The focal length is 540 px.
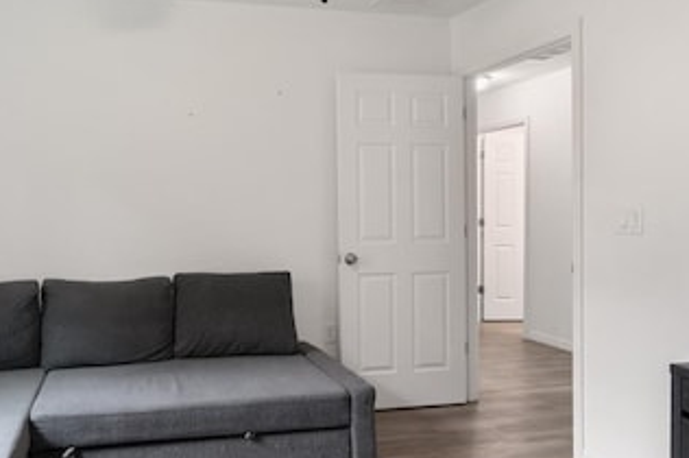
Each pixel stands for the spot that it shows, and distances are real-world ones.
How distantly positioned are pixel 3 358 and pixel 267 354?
139cm

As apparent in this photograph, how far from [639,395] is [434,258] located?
4.19 feet

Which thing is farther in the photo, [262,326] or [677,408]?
[262,326]

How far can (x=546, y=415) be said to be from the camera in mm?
3648

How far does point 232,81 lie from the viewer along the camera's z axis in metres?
3.21

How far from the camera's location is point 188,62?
3.10 metres

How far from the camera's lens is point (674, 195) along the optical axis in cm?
255

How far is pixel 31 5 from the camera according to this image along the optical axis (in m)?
2.72

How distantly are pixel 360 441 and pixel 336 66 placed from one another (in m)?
2.22

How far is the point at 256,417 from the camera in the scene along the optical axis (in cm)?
236

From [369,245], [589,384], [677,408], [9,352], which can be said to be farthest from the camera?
[369,245]

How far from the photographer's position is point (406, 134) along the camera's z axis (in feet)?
11.7

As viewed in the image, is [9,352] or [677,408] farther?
[9,352]

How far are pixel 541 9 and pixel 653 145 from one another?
0.98m

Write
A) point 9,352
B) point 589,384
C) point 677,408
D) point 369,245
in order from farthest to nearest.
1. point 369,245
2. point 589,384
3. point 9,352
4. point 677,408

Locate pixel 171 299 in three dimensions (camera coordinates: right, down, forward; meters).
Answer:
(-0.99, 0.40, 2.89)

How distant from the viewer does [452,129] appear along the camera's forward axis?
3671mm

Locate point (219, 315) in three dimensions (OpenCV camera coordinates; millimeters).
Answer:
(-718, 477, 2926)

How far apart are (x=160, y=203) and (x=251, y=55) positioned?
3.53ft

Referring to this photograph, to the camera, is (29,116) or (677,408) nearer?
(677,408)

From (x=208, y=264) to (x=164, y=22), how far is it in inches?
57.9

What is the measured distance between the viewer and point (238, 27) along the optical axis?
3.22 m

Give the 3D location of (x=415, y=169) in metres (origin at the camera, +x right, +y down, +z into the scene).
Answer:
(0.39, -0.38, 3.59)
